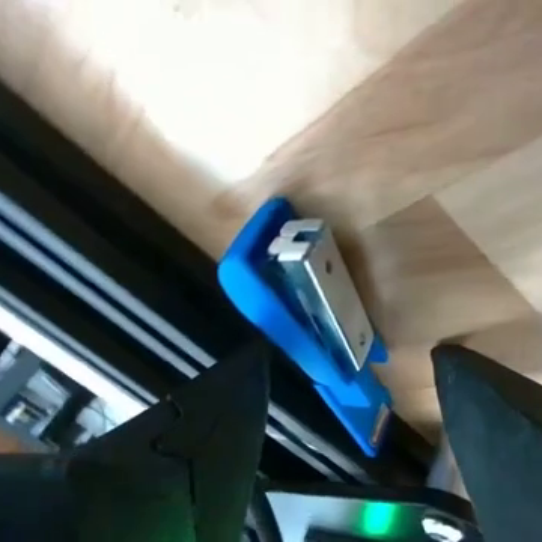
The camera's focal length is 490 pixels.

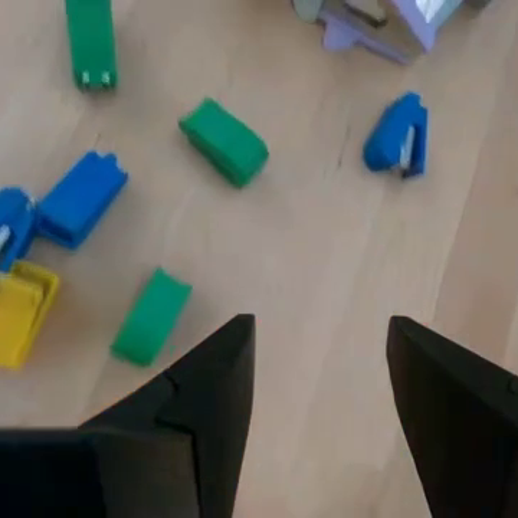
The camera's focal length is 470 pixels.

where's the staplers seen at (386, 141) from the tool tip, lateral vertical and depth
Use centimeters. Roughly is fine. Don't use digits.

right by four centimetres / up by three centimetres / forward by thirteen centimetres

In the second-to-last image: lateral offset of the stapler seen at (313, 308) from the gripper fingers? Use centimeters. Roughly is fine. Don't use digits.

left by one centimetre

